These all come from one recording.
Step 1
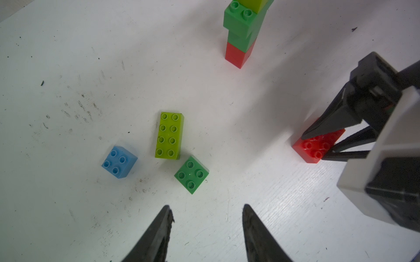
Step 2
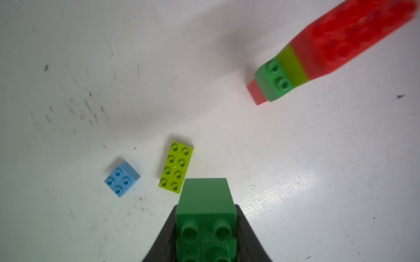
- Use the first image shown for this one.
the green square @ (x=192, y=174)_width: 3.1 centimeters
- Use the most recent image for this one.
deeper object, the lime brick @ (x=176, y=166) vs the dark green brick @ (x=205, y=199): the lime brick
